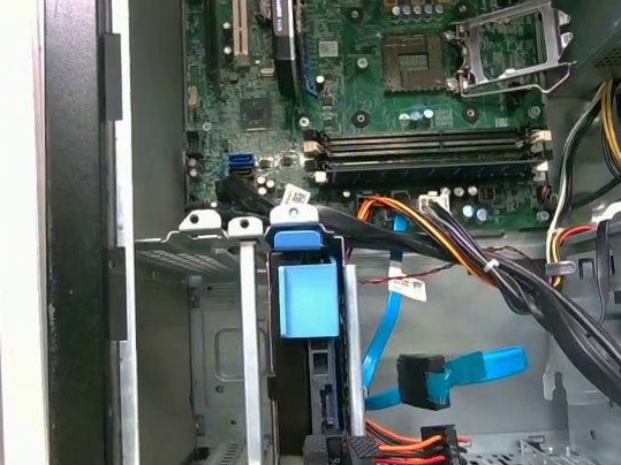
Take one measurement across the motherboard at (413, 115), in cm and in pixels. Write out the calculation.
Real size: about 24.3 cm
Edges: (186, 115), (543, 115)
Apparent size = 543 - 186 = 357 px
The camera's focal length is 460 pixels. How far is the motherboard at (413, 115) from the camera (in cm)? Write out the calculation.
Depth = focal length * real size / apparent size = 460 * 24.3 / 357 = 31.3 cm
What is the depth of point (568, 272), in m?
0.270
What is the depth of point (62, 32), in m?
0.153
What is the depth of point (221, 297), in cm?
31.9
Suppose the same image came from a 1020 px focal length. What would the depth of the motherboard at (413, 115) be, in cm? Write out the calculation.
Depth = focal length * real size / apparent size = 1020 * 24.3 / 357 = 69.4 cm
